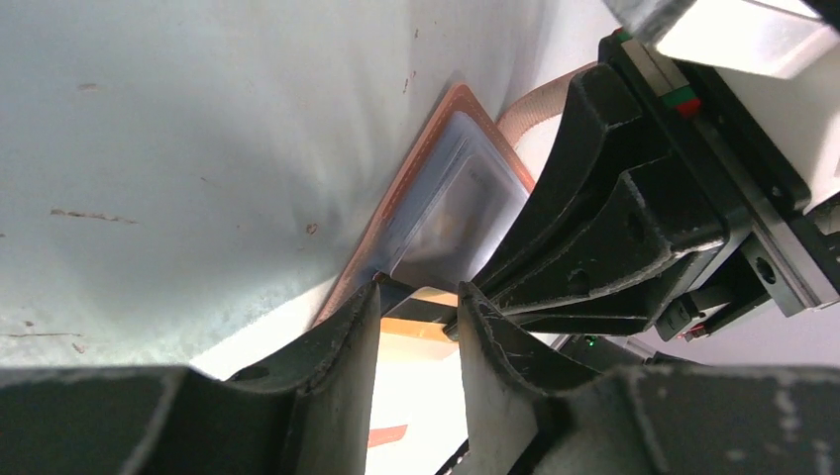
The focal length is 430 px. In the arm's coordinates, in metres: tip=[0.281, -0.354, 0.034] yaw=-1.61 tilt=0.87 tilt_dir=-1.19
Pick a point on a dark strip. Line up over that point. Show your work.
Dark strip: at (414, 304)
Going straight down, the gripper lands at: (393, 275)
Gap right in the image: about 0.005 m
Gap up in the image: about -0.014 m
Image right, in the arm's axes = (cos(yaw), sin(yaw)) = (cos(-1.61), sin(-1.61)) = (-0.039, -0.999)
Image up, in the arm's axes = (-sin(yaw), cos(yaw)) = (0.999, -0.039)
Move = gap right * image right + gap up * image up = 0.005 * (-0.039, -0.999) + (-0.014) * (0.999, -0.039) = (-0.014, -0.004) m
Target = tip + move = (0.281, -0.354) + (-0.014, -0.004) = (0.267, -0.358) m
Distance to move = sqrt((-0.014)^2 + (-0.004)^2) = 0.015 m
Lined up to begin with (within 0.02 m)? 0.015 < 0.02, so yes
